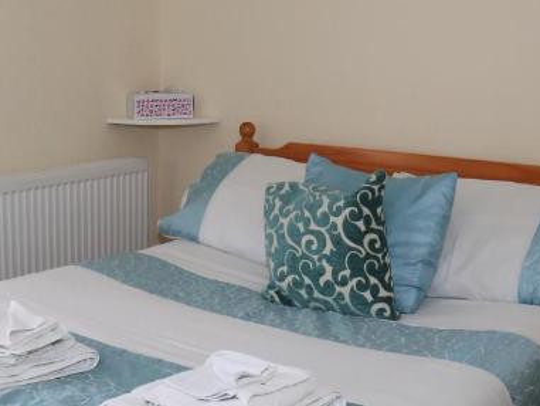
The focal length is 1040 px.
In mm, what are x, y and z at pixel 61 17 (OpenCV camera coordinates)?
(-822, -724, 4116)

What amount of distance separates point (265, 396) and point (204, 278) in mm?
1282

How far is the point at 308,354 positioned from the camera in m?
2.68

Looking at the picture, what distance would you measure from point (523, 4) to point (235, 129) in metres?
1.31

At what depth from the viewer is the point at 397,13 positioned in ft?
12.9

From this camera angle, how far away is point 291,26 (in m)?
4.19

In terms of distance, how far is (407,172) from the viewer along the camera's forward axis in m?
3.88

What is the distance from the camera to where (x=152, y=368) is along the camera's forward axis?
250 centimetres

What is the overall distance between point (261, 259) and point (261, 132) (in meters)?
0.93

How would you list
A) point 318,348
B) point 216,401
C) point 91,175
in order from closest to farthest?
point 216,401 → point 318,348 → point 91,175

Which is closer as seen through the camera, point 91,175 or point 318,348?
point 318,348

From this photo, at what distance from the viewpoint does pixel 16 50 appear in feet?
13.0

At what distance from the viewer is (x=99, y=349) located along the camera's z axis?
8.64ft

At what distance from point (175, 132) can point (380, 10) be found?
43.7 inches

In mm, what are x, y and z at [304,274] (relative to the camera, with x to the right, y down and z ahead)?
(98, 213, 3080)

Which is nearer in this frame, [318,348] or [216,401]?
[216,401]

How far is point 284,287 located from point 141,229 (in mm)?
1552

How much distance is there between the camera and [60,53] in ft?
13.6

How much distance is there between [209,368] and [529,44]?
1.95 meters

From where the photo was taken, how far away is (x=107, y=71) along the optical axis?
4.34m

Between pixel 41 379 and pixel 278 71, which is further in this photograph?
pixel 278 71

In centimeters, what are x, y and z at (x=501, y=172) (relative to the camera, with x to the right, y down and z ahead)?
(79, -10, 369)

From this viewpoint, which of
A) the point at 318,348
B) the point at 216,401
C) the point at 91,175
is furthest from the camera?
the point at 91,175
